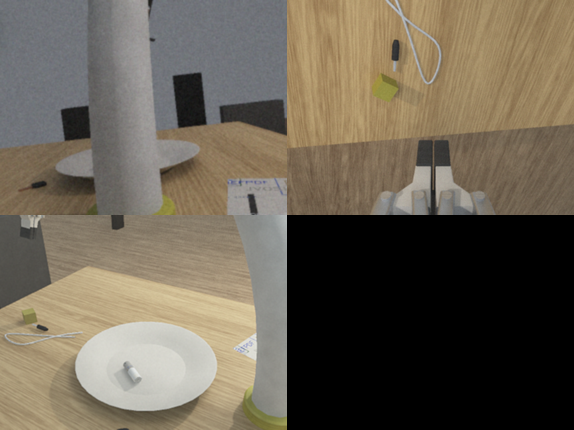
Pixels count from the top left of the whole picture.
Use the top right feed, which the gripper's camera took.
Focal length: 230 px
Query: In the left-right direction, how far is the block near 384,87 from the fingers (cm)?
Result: left 6.9
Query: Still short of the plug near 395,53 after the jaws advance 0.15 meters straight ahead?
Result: Yes.
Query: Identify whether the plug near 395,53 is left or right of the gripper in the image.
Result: left
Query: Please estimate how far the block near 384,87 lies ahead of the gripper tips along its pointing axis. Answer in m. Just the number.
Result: 0.173
